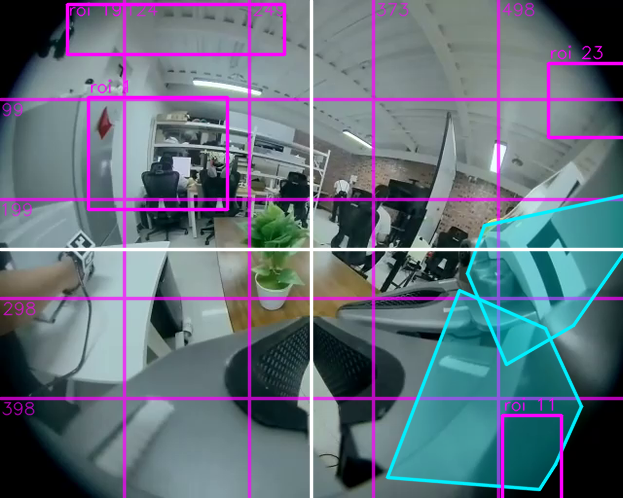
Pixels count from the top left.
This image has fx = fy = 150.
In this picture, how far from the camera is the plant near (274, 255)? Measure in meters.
Approximately 0.37 m

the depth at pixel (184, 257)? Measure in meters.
Approximately 1.52 m

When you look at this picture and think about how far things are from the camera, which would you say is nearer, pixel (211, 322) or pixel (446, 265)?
Pixel (211, 322)

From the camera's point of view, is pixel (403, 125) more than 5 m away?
No

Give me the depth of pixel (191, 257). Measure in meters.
Approximately 1.56 m

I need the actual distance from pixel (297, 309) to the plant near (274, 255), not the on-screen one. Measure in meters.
Approximately 0.20 m

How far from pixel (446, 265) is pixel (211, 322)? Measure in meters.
Approximately 3.16 m

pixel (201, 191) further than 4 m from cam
No

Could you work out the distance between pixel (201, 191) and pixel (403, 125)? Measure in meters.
Approximately 4.24 m

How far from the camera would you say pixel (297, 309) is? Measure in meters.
Approximately 0.45 m

